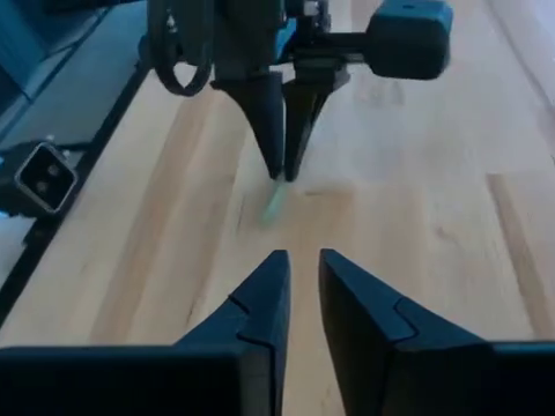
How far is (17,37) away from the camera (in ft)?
7.506

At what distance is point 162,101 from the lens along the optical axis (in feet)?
1.268

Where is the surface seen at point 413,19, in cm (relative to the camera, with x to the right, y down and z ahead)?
(6.8, -9.4, 18.6)

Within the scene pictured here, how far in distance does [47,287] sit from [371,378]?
267 mm

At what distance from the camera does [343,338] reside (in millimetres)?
80

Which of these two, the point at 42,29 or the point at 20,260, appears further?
the point at 42,29

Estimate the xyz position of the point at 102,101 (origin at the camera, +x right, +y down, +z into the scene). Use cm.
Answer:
(-98.2, -59.9, 209.3)

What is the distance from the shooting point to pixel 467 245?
22.1 centimetres

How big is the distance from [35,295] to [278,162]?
193 millimetres

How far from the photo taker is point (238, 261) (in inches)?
9.66

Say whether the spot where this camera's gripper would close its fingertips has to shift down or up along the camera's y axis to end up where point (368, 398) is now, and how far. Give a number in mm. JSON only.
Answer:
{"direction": "down", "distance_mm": 17}

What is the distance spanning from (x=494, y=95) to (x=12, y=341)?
0.389m

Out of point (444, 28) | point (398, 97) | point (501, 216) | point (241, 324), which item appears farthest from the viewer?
point (398, 97)

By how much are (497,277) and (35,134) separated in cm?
234.5

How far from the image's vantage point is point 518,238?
21.7cm

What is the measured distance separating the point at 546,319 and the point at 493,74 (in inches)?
8.42

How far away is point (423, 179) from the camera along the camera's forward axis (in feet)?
0.846

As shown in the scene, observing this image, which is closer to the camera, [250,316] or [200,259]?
[250,316]

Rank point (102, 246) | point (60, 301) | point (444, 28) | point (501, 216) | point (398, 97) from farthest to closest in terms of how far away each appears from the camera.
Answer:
1. point (398, 97)
2. point (102, 246)
3. point (60, 301)
4. point (501, 216)
5. point (444, 28)

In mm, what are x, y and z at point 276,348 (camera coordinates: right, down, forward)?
(0, 25, 67)

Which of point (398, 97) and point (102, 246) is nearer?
point (102, 246)

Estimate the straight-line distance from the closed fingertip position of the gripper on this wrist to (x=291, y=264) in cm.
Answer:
12.8

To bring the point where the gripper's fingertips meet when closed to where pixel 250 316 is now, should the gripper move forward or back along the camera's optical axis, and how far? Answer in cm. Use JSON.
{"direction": "back", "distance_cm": 4.2}

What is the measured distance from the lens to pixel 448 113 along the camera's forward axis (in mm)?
293

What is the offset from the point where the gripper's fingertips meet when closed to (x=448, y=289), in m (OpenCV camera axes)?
(0.083, 0.027, 0.097)

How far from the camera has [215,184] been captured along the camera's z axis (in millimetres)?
294

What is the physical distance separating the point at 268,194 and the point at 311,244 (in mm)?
55
